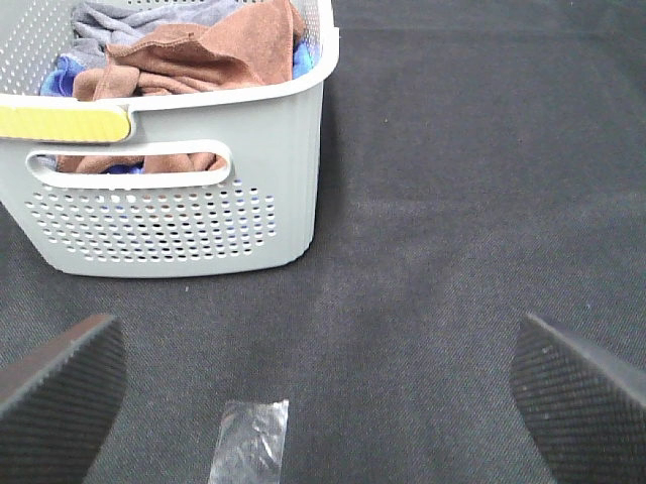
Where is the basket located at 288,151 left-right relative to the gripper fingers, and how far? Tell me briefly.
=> 1.8 cm left, roughly.
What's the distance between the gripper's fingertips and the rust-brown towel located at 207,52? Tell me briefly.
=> Around 37.5 cm to the rust-brown towel located at 207,52.
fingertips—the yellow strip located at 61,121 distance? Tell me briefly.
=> Approximately 22.0 cm.
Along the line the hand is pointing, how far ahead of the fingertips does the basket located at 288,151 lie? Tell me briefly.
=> 21.6 cm in the pointing direction.
